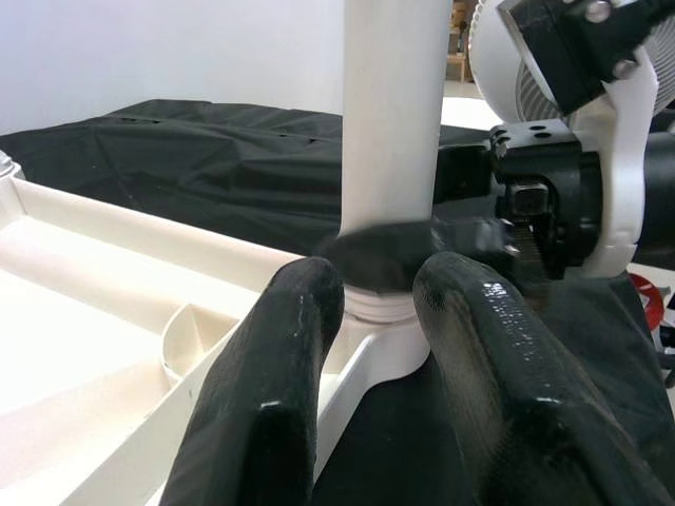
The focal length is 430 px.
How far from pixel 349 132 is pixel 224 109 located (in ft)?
1.459

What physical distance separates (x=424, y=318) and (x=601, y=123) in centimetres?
10.2

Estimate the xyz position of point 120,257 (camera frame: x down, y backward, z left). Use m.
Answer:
(0.001, -0.253, 0.128)

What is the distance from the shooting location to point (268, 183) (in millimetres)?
363

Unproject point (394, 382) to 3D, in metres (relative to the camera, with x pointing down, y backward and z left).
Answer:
(0.055, -0.188, -0.025)

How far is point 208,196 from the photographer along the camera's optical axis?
1.149ft

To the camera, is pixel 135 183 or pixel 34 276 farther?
pixel 135 183

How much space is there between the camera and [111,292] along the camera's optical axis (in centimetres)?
23.4

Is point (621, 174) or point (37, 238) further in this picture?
point (37, 238)

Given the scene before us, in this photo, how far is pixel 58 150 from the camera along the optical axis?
39.8 centimetres

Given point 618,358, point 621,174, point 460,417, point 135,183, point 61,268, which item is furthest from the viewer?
point 135,183

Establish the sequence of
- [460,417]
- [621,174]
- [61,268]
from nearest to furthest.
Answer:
[460,417] → [621,174] → [61,268]

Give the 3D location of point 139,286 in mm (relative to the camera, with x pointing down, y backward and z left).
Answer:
(16, -232, 107)

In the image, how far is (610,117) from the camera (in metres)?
0.138

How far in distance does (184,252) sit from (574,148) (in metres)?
0.194

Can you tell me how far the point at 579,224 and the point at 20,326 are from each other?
0.262 meters

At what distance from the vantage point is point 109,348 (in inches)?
8.26

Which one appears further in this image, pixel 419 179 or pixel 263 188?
pixel 263 188

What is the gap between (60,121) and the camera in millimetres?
488

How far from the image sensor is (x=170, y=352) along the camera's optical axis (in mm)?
196

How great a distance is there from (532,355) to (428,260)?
40 mm

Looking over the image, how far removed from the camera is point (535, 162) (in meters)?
0.152

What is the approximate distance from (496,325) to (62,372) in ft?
0.644
